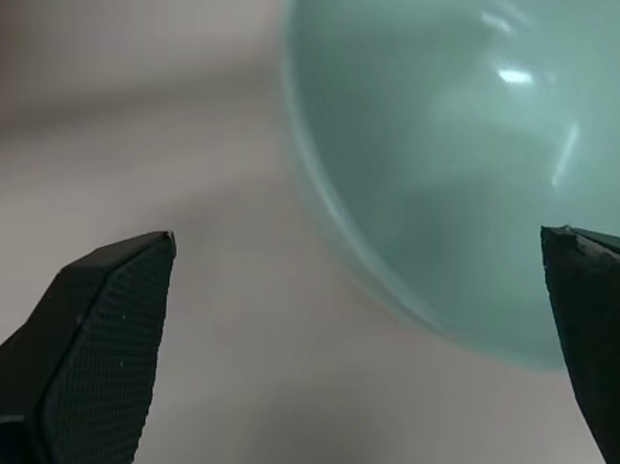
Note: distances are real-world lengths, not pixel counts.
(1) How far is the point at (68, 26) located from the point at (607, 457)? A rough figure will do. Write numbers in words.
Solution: Six inches
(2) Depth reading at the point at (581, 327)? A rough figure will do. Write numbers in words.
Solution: Four inches
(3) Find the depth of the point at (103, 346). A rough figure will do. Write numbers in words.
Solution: Three inches
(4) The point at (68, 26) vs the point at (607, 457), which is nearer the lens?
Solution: The point at (607, 457)
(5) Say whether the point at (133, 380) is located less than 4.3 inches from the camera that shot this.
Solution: Yes
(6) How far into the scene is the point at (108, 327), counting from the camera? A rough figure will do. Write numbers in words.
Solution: Three inches
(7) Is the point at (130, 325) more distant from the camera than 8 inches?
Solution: No
